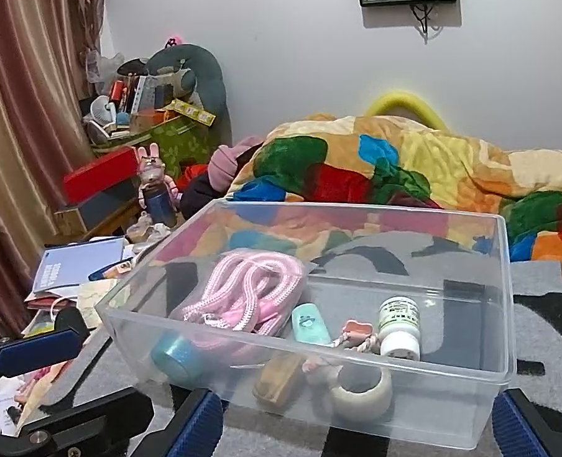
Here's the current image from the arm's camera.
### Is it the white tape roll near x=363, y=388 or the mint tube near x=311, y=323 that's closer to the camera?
Pretty sure it's the white tape roll.

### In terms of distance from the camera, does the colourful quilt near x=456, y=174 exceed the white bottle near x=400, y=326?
yes

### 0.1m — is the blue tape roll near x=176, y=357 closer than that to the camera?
no

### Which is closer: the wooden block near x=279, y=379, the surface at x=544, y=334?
I'd say the wooden block near x=279, y=379.

